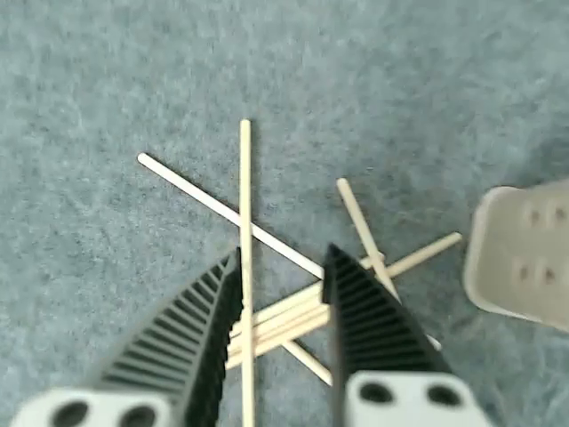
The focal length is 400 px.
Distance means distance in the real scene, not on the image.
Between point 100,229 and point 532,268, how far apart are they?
0.22 metres

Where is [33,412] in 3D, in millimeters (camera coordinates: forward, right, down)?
(68, -43, 34)

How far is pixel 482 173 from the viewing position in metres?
0.24

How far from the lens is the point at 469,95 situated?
0.24 meters

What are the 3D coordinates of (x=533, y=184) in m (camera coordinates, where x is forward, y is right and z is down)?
(0.241, 0.150, -0.018)

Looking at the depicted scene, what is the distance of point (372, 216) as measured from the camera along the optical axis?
234 millimetres

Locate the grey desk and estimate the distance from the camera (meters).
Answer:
(108, 89), 0.232 meters

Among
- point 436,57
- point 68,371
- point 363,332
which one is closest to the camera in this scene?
point 363,332

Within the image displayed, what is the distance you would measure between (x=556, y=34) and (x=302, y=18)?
0.16m

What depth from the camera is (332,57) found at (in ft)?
0.79

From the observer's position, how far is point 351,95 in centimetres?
24.0

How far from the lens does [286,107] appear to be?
9.32 inches

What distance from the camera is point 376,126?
0.783 feet

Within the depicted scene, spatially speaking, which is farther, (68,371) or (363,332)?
(68,371)

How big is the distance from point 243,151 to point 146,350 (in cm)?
15.8

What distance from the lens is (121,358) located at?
0.09 meters

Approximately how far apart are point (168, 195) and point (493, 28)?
8.74 inches

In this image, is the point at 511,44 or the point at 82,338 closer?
the point at 82,338
